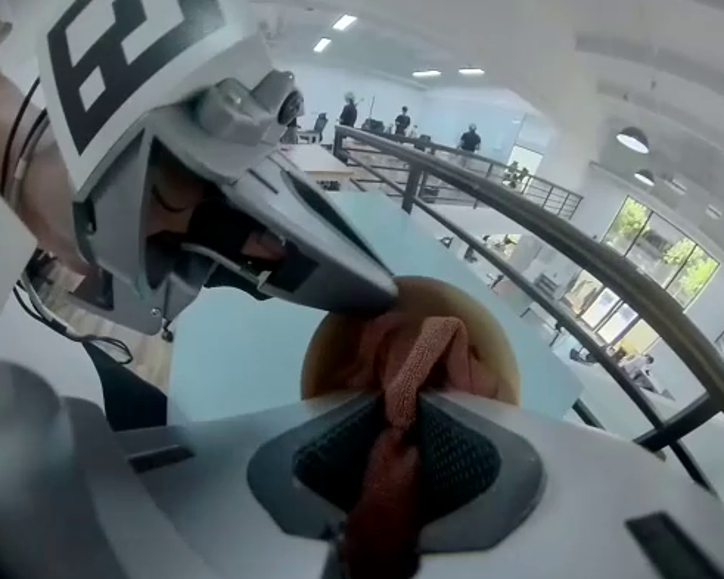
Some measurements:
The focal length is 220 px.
Does the photo show a bowl? Return a boolean.
true
